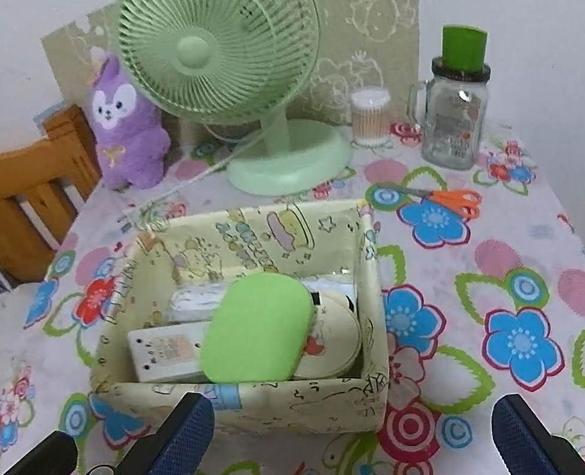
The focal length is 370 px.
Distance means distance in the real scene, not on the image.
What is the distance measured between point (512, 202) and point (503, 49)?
0.263 metres

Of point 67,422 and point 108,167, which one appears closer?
point 67,422

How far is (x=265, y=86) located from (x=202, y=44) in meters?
0.075

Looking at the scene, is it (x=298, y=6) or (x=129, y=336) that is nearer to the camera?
(x=129, y=336)

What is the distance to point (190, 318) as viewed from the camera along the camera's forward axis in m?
0.304

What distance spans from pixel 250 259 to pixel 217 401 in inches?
5.97

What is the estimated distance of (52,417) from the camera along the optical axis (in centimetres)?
30.0

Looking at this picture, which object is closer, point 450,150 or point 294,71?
point 294,71

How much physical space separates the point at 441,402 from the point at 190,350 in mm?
198

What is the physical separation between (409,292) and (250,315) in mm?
158

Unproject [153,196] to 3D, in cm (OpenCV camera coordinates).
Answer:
(-20.9, -6.6, 52.9)

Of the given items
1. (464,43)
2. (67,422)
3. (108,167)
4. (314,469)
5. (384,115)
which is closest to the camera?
(314,469)

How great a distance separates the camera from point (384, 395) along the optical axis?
191 mm

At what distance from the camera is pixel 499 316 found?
0.962ft

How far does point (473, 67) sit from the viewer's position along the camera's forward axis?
1.175ft

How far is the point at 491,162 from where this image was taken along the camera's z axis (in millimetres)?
457

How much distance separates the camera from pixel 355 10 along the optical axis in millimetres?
451

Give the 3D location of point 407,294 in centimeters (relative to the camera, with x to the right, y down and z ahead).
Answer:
(10.6, 5.2, 33.0)

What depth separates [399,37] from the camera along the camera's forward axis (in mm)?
471

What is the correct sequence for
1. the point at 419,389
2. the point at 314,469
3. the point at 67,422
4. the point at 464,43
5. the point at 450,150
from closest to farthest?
the point at 314,469 → the point at 419,389 → the point at 67,422 → the point at 464,43 → the point at 450,150

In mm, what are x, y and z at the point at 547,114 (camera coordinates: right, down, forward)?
(427, -236, 511)

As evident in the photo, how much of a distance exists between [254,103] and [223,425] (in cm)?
29.6

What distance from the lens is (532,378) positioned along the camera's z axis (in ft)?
0.803
